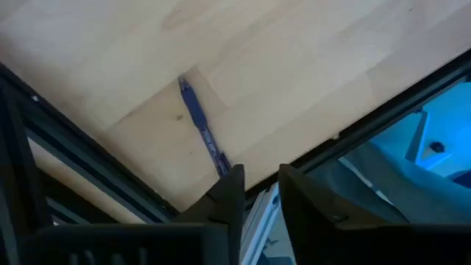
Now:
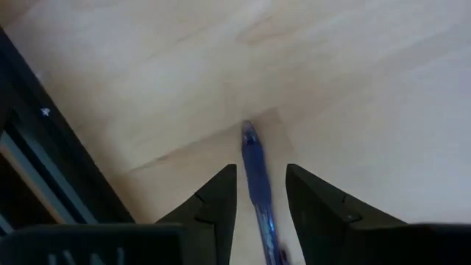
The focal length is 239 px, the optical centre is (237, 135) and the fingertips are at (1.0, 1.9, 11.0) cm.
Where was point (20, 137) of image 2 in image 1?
[36, 126]
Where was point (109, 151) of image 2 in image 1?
[90, 118]
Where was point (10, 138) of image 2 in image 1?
[30, 130]
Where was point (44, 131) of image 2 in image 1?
[46, 115]
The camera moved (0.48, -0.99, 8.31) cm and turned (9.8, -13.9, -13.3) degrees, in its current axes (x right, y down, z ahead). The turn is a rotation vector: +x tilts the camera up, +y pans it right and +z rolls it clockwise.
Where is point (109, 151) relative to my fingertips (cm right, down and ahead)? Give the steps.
Same point in image 1: (90, 118)
Lens distortion: small
Corrected for the turn = (90, 118) rotated by (-9.8, 13.9, 13.3) degrees = (163, 135)
Parallax in x = 163 - 109 = 54 px
Pixels from centre = 163 - 237 = -74 px
Depth = (focal length * move right - pixels from centre * move ahead) / parallax = (239 * 0.48 - (-74) * 8.31) / 54 = (114.72 - (-614.94)) / 54 = 729.66 / 54 = 13.5 cm
Right of the camera = (x - centre x) * depth / focal length = (109 - 237) * 13.5 / 239 = -7.2 cm
Down from the camera = (y - centre y) * depth / focal length = (151 - 135) * 13.5 / 239 = 0.9 cm
From the fingertips = (right, down, depth) - fingertips = (-7.2, 0.9, 13.5) - (1.0, 1.9, 11.0) = (-8.2, -1.0, 2.5) cm
Between the fingers? no
